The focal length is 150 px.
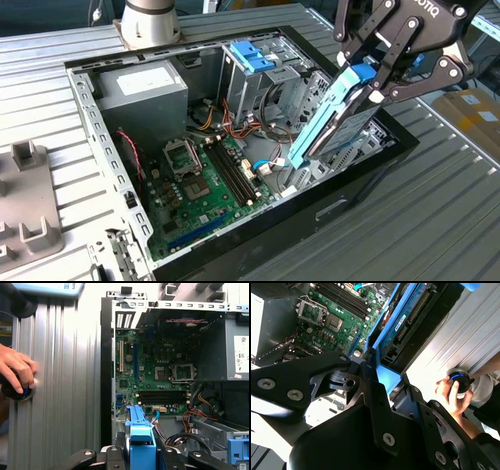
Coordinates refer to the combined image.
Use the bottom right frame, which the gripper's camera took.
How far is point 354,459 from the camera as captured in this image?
0.189 ft

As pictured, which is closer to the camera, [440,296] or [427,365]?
[440,296]

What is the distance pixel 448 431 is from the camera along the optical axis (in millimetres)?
101

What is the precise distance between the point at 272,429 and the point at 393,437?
0.051m

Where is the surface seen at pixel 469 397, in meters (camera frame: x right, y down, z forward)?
(0.281, 0.065, 0.451)

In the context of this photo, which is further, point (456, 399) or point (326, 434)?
point (456, 399)

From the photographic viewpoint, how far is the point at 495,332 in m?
0.399

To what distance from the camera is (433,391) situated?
0.502 meters

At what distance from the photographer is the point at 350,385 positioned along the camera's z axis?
11.3cm

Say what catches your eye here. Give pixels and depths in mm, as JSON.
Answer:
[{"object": "disk", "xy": [406, 320], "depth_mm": 131}, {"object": "black knob", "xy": [459, 381], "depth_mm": 434}]

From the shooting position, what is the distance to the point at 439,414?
11.0cm

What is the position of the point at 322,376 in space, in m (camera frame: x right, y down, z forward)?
(-0.032, 0.001, 0.094)

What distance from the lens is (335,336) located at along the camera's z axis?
436 mm

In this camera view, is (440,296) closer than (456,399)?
Yes

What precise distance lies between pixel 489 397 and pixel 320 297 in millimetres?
777

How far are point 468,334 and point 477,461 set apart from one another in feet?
1.356

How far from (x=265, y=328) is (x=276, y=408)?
1.090 feet

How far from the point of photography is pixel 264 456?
1.045 m
